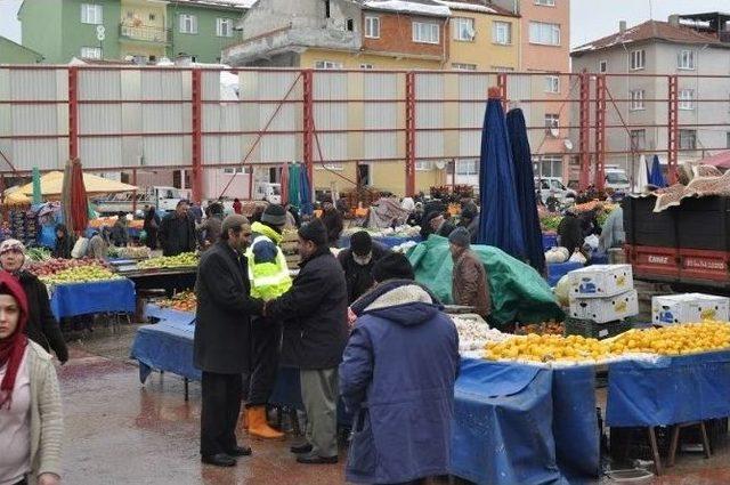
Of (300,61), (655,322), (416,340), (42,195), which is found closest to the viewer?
(416,340)

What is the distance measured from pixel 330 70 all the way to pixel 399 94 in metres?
2.61

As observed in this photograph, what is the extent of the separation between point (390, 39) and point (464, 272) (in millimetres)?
48721

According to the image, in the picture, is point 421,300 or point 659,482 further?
point 659,482

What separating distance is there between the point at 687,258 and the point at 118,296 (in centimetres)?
799

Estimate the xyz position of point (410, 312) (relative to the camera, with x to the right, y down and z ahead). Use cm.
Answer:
(22, 34, 523)

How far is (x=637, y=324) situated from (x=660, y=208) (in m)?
1.92

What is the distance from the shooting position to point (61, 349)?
7613 mm

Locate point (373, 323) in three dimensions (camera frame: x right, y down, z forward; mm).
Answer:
(42, 396, 5223)

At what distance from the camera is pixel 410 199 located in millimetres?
33312

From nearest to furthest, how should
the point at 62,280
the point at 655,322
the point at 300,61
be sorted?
the point at 655,322
the point at 62,280
the point at 300,61

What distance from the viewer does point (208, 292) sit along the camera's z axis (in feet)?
26.4

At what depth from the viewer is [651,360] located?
25.5 ft

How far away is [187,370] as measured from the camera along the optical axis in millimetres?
10523

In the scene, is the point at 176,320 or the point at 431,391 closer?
the point at 431,391

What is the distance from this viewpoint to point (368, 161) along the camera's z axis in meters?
35.2

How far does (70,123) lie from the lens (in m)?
29.8

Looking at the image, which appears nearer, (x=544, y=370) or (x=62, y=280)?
(x=544, y=370)

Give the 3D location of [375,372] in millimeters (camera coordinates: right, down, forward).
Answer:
(53, 634, 5203)

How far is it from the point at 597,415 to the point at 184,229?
1362 cm

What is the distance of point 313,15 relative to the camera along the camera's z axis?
5944 centimetres

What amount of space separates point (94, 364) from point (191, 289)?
458cm

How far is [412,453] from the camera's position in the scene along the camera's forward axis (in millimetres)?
5141
